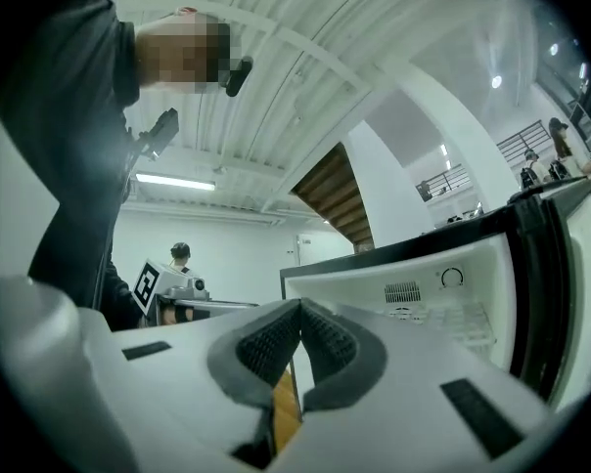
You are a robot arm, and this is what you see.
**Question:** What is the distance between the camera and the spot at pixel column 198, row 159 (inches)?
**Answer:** about 66.1 inches

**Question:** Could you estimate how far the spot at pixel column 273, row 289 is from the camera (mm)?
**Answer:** about 3398 millimeters

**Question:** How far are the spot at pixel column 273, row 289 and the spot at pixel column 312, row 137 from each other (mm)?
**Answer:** about 3157 millimeters

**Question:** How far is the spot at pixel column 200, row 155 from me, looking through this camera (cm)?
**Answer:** about 170.2 centimeters

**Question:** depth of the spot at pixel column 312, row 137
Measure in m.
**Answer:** about 1.636 meters

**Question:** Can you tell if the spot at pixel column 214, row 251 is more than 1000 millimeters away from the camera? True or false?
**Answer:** true

